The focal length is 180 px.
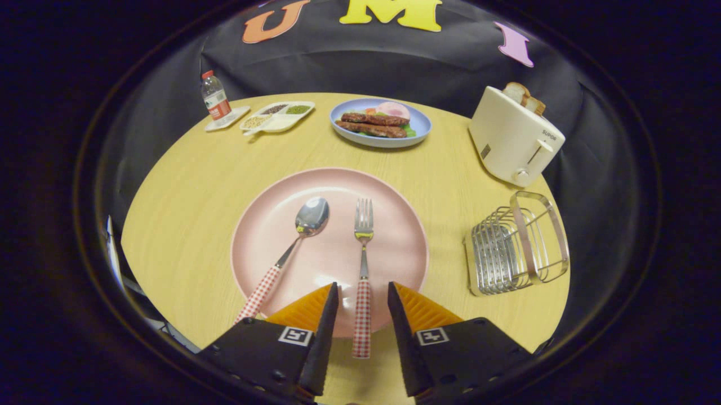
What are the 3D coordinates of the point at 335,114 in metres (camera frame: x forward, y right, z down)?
(0.319, -0.061, -0.210)

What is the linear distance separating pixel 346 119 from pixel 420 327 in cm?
34.4

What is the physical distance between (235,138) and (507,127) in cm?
54.3

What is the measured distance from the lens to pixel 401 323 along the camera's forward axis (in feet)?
0.270

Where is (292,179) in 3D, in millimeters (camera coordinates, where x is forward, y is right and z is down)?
(200, -86, -35)

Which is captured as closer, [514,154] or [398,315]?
[398,315]

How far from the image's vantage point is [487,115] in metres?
0.264

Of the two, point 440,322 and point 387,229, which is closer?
point 440,322

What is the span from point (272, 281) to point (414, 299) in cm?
12.4

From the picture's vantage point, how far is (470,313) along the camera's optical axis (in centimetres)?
14.2

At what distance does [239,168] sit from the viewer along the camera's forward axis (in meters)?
0.251

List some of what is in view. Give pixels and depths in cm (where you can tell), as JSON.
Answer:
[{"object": "fork", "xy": [363, 264], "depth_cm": 17.1}, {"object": "spoon", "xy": [293, 247], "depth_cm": 17.2}, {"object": "divided white tray", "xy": [279, 115], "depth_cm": 32.7}, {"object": "pink plate", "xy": [394, 236], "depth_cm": 19.4}, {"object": "wire cutlery holder", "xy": [518, 244]}, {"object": "cream toaster", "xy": [515, 140]}]

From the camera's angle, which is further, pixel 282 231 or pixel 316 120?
pixel 316 120

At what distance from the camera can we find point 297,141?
0.986 feet

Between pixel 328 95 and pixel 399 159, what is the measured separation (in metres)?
0.385

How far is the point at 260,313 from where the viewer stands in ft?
0.367

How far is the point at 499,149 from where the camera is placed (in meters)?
0.233

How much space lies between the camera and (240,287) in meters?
0.123
